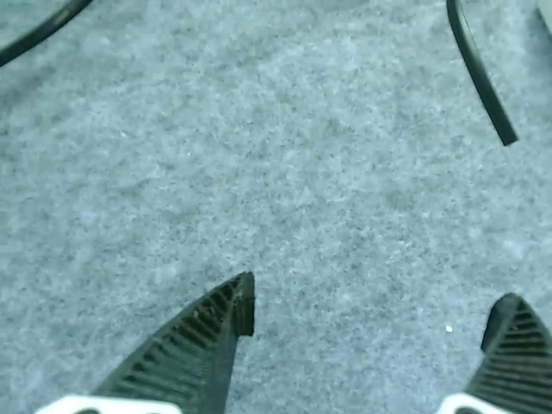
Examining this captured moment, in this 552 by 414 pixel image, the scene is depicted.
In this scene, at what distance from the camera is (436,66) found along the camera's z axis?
0.547 ft

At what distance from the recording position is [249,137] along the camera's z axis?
159 millimetres

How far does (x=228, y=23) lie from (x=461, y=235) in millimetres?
132

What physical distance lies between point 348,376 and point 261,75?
123 millimetres

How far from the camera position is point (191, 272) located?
0.147 meters

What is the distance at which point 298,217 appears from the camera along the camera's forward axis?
0.497 ft

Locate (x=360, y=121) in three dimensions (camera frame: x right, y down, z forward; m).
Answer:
(0.030, -0.036, 0.161)

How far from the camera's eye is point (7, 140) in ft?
0.521

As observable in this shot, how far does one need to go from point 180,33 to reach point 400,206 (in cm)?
11.9

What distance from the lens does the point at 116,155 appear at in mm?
158

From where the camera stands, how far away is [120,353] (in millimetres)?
140

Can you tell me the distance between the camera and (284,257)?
148 mm

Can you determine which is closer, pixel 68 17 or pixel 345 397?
pixel 345 397

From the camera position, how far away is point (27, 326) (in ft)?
0.466

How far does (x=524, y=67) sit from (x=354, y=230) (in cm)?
10.4

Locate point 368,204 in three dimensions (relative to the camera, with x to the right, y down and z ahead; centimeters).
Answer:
(3.1, -0.1, 15.3)

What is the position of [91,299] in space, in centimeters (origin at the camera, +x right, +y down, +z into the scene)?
(-7.3, 3.4, 14.4)

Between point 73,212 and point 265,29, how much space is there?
110 millimetres

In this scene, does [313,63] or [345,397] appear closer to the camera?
[345,397]
